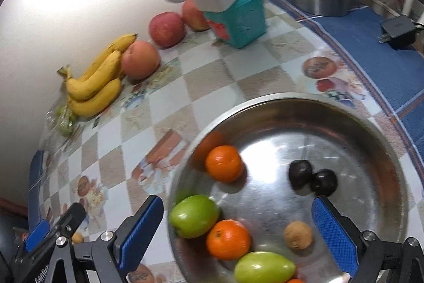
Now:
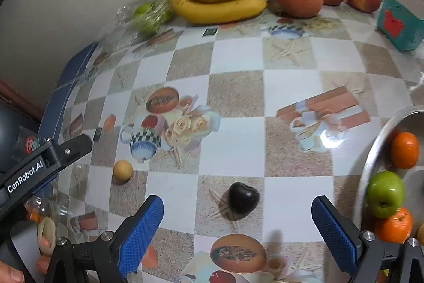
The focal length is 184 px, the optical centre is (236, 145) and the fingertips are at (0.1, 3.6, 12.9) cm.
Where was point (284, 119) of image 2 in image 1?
[135, 178]
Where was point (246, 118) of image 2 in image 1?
[118, 184]
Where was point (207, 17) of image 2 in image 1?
[91, 111]
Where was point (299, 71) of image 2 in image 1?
[141, 133]
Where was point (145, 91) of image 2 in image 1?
[74, 182]
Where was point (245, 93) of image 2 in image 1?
[115, 167]
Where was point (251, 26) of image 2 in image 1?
[116, 106]
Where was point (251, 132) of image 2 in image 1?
[121, 193]
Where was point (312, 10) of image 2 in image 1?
[149, 67]
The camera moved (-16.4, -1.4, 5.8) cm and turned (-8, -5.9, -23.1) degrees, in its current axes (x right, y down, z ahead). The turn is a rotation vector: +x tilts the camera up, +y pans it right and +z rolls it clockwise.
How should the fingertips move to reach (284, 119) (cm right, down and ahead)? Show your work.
Same point in image 1: (135, 178)
Lens distortion: too large to triangulate
Estimated depth ≈ 18.0 cm
Right of the camera = (x − centre x) × depth / focal length = (284 − 236) × 18.0 / 184 = 4.7 cm
Down from the camera = (y − centre y) × depth / focal length = (119 − 145) × 18.0 / 184 = -2.5 cm
From the fingertips = (right, down, depth) − fingertips = (4.7, -2.5, 18.0) − (0.1, 3.6, 12.9) = (4.6, -6.1, 5.1) cm
If I closed now, would that point be between the fingertips? no
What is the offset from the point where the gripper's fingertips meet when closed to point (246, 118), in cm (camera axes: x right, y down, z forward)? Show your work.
Same point in image 1: (118, 184)
Lens distortion: too large to triangulate
Estimated depth ≈ 18.9 cm
Right of the camera = (x − centre x) × depth / focal length = (246 − 236) × 18.9 / 184 = 1.0 cm
Down from the camera = (y − centre y) × depth / focal length = (118 − 145) × 18.9 / 184 = -2.8 cm
From the fingertips = (right, down, depth) − fingertips = (1.0, -2.8, 18.9) − (0.1, 3.6, 12.9) = (0.9, -6.4, 6.0) cm
If I closed now, would that point be between the fingertips? no
